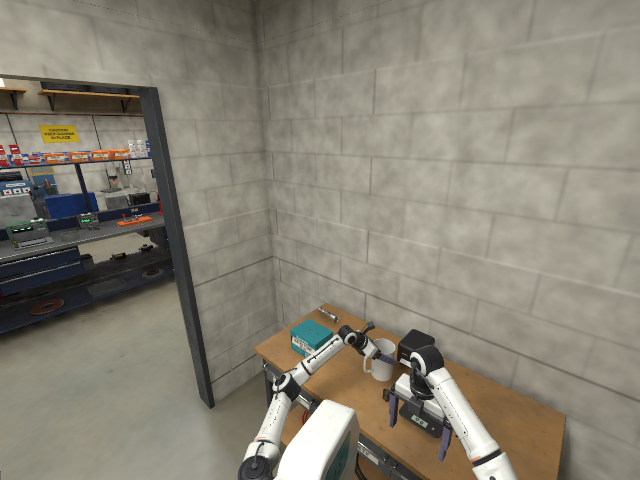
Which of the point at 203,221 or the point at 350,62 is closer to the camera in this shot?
the point at 350,62

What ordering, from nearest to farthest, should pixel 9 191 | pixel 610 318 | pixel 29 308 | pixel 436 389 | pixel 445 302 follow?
pixel 436 389
pixel 610 318
pixel 445 302
pixel 29 308
pixel 9 191

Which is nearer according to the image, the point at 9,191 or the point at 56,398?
the point at 56,398

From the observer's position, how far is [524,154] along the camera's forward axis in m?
1.10

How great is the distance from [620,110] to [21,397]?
12.863 ft

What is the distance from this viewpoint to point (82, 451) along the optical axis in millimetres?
1934

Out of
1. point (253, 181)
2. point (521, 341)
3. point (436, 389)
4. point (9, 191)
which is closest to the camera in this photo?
point (436, 389)

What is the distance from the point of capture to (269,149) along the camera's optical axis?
205.4 cm

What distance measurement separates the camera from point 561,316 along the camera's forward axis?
116.1cm

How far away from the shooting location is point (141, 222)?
373.7 centimetres

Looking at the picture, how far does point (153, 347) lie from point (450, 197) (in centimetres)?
293.6

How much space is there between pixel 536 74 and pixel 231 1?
1621 mm

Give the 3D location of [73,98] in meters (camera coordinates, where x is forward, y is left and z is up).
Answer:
(5.821, 4.814, 2.764)

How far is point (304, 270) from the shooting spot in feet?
7.04

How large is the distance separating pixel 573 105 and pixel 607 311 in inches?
28.67

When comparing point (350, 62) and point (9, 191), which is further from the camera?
point (9, 191)

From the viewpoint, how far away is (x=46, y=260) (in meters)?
2.99

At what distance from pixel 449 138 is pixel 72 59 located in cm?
163.1

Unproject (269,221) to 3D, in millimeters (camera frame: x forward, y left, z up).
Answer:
(2260, 383, 140)

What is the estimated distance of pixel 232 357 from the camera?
2.28 metres

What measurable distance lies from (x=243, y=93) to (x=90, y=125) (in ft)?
20.14

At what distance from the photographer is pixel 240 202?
2033 millimetres

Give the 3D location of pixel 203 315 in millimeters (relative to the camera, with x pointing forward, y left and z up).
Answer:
(2012, 787, -510)
